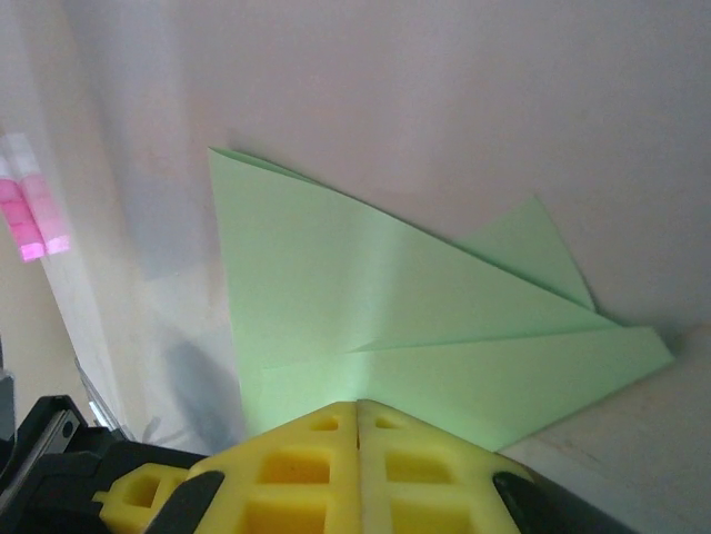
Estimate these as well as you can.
Relative to the camera, the paper plane at [422, 324] sits at a depth of 0.073 meters.
Of the two, pixel [62, 272] and pixel [523, 349], the farther is pixel [62, 272].
As for pixel [348, 315] and pixel [20, 43], the farther away is pixel [20, 43].
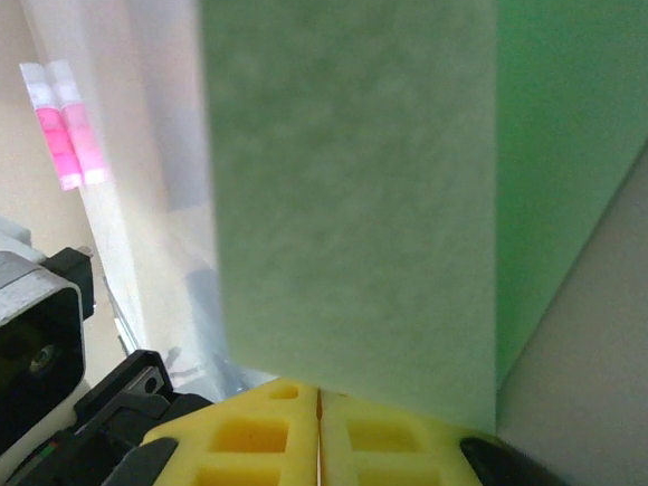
Relative to the camera, pixel [135, 227] sits at a depth of 0.280 meters.
Of the two, pixel [532, 144] and pixel [18, 457], the farther is pixel [18, 457].
As for pixel [30, 322] and the paper at [351, 167], the farther away is pixel [30, 322].
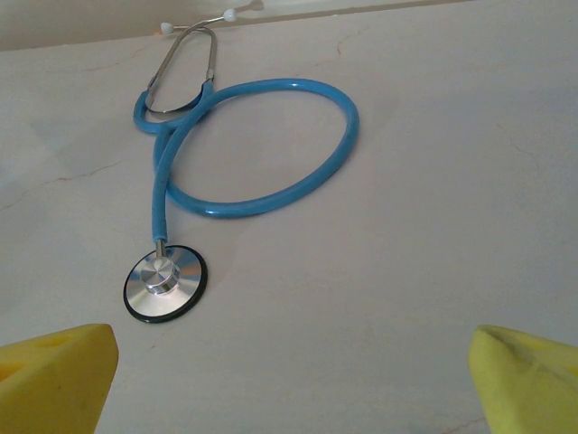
Relative to the camera, the blue stethoscope at [256, 204] sits at a depth of 0.211 meters.
Of the two, pixel [228, 278] and pixel [333, 103], the farther is pixel [333, 103].
As for pixel [103, 68] and pixel [433, 265], the farther away is pixel [103, 68].
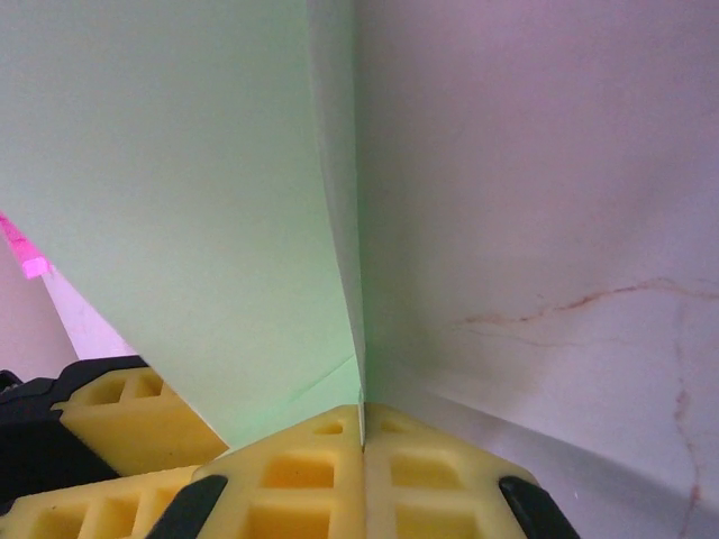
Relative to the camera, pixel [48, 381] sits at a depth of 0.134 meters.
Of the two, pixel [224, 480] and the paper plane at [169, 168], the farther is the paper plane at [169, 168].
As for pixel [278, 34] and pixel [217, 422], the farther away is pixel [217, 422].
